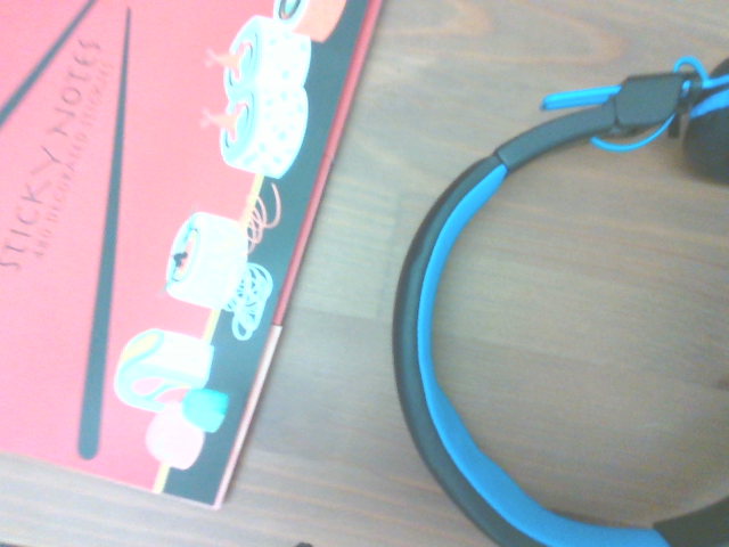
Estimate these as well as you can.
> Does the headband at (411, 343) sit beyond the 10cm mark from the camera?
Yes
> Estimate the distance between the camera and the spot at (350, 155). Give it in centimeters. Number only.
22.7
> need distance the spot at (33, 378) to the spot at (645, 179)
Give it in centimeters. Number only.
20.2
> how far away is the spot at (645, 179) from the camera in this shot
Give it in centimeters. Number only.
22.7
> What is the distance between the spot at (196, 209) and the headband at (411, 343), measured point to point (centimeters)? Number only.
8.1
